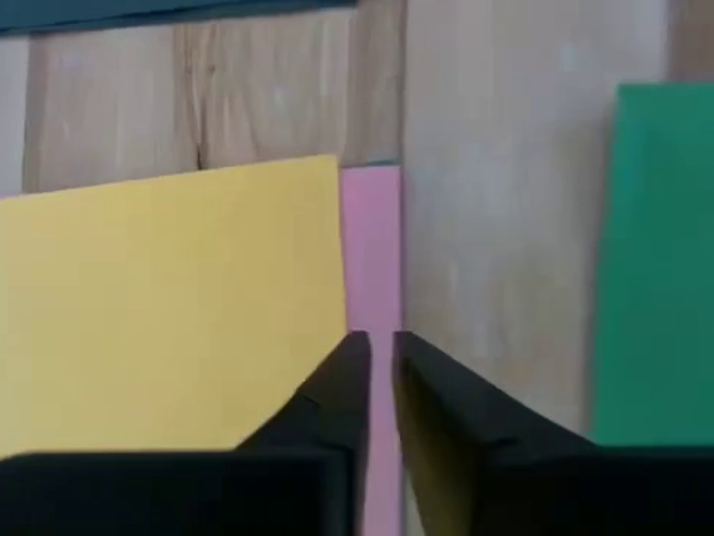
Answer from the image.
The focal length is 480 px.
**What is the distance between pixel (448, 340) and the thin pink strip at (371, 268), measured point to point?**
3.1 centimeters

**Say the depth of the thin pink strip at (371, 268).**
14.8 centimeters

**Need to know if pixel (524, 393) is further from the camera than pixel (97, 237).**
no

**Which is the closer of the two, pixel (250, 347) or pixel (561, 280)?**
pixel (561, 280)

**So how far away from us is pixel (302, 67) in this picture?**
15.7 centimeters

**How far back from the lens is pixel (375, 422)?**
14.7 centimeters

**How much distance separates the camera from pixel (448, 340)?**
14.3 centimeters

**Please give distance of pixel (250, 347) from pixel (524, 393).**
8.6 centimeters

